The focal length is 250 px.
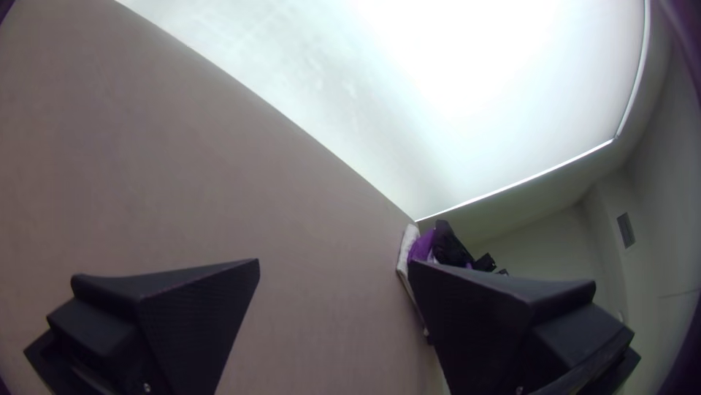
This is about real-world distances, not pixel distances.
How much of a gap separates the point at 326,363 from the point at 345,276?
0.145 meters

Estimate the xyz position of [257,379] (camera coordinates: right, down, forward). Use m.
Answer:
(-0.072, 0.170, 0.191)

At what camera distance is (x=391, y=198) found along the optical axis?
3.196 feet

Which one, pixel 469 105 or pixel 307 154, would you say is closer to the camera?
pixel 307 154

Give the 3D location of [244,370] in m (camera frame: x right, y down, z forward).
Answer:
(-0.081, 0.156, 0.186)

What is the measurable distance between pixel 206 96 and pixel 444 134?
64.9 centimetres

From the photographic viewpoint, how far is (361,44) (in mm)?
422

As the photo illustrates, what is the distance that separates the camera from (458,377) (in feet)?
0.205

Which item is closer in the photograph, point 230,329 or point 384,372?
point 230,329

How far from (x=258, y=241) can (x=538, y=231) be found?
208.1cm

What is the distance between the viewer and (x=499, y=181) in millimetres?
951

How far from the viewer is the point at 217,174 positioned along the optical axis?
24.7cm

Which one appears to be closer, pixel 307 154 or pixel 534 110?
pixel 307 154

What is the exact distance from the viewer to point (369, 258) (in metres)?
0.480

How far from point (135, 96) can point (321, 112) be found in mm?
437

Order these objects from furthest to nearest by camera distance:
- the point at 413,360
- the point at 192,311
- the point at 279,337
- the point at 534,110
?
the point at 534,110, the point at 413,360, the point at 279,337, the point at 192,311

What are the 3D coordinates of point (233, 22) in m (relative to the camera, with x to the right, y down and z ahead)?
(-0.173, -0.312, 0.331)

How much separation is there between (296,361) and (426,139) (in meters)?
0.669

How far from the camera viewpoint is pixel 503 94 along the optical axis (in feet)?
1.810

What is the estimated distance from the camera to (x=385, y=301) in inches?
18.65

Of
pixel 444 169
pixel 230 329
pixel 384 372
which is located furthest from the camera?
pixel 444 169

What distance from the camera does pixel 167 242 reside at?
17.7 centimetres

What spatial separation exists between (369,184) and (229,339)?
0.560 m
